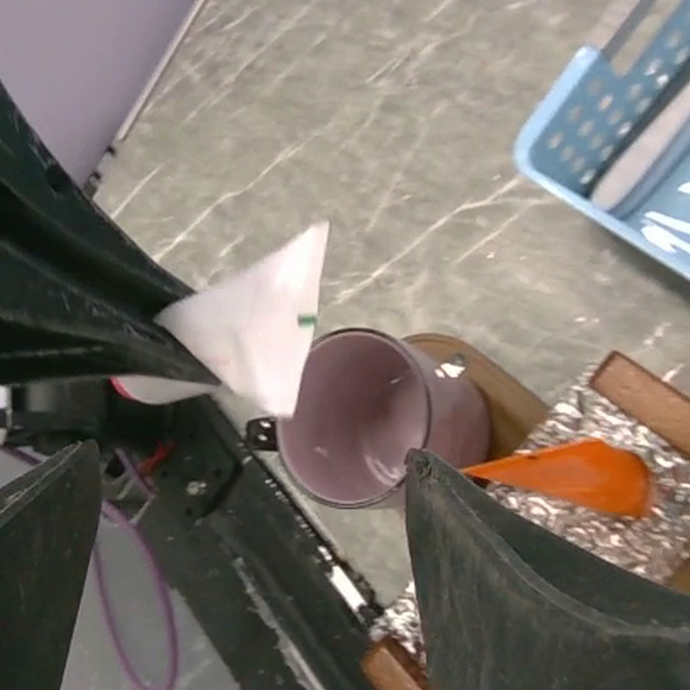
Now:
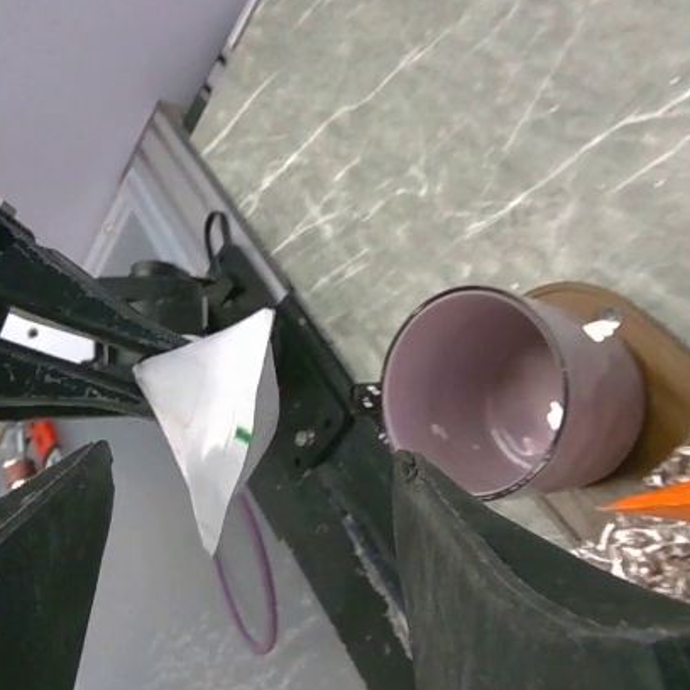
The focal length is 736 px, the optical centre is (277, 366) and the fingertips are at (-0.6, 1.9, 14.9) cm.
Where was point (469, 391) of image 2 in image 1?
[347, 422]
